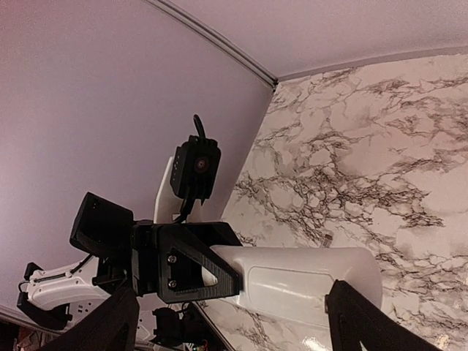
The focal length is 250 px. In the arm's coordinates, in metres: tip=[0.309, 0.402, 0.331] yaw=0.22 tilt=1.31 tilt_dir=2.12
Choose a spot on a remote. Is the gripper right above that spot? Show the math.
Remote: pixel (308, 281)
Spot straight below the gripper: (293, 306)
Gap right in the image ~ 0.013 m
Gap up in the image ~ 0.009 m
Image right, in the arm's axes = (cos(yaw), sin(yaw)) = (cos(0.22), sin(0.22)) = (0.976, 0.218)
Image up, in the arm's axes = (-sin(yaw), cos(yaw)) = (-0.218, 0.976)
Move = gap right * image right + gap up * image up = 0.013 * (0.976, 0.218) + 0.009 * (-0.218, 0.976) = (0.011, 0.012) m
Goal = tip + move = (0.309, 0.402) + (0.011, 0.012) = (0.320, 0.414) m
Length of the move = sqrt(0.011**2 + 0.012**2) = 0.016 m
Lined up (within 0.02 m)? 0.016 < 0.02, so yes
